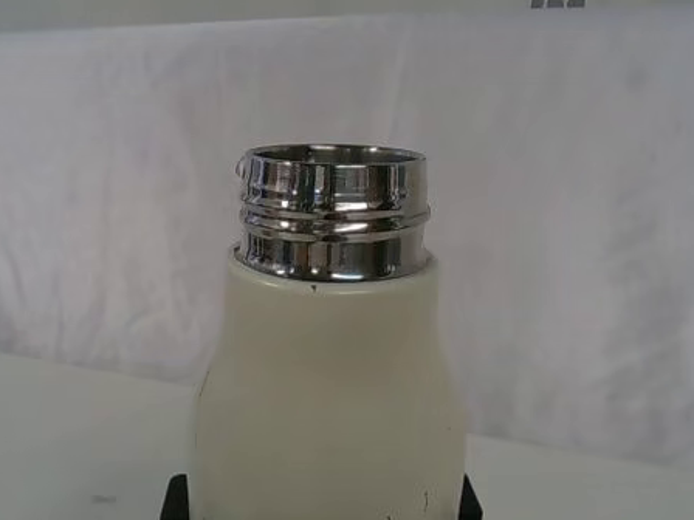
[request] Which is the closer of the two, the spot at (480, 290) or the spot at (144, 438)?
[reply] The spot at (144, 438)
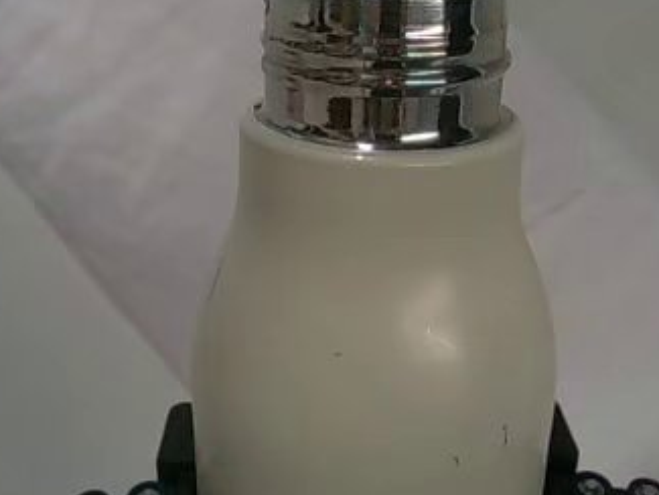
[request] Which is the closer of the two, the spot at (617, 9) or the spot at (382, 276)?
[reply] The spot at (382, 276)
